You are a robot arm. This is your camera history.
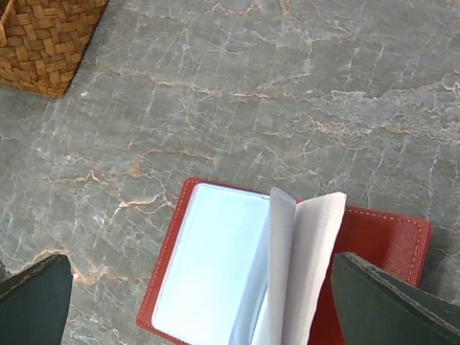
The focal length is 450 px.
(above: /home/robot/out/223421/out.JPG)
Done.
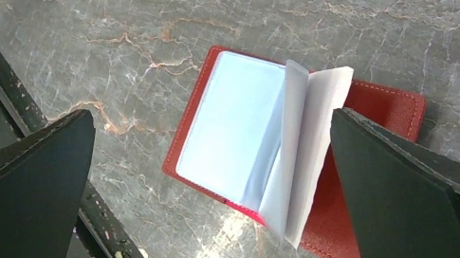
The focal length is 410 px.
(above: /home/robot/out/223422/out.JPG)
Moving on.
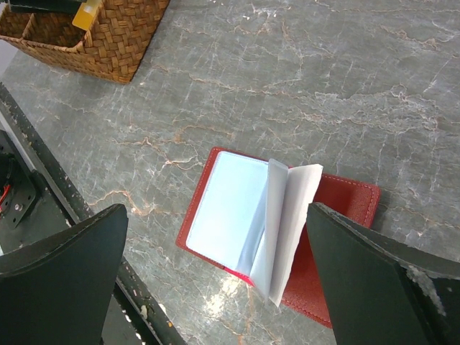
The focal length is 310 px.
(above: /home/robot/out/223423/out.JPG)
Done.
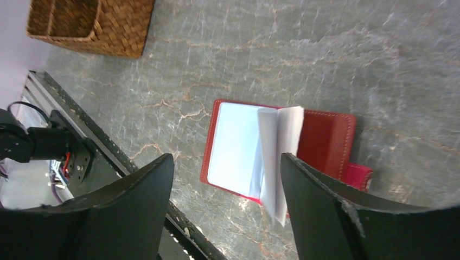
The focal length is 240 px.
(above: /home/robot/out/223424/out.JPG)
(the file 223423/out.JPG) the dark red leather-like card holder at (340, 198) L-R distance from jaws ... 90 mm right
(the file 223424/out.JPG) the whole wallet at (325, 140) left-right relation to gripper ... right
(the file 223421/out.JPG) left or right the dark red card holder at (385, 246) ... right
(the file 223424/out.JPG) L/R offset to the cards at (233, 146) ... 6 mm right
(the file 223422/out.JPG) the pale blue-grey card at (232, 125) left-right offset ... 13 mm right
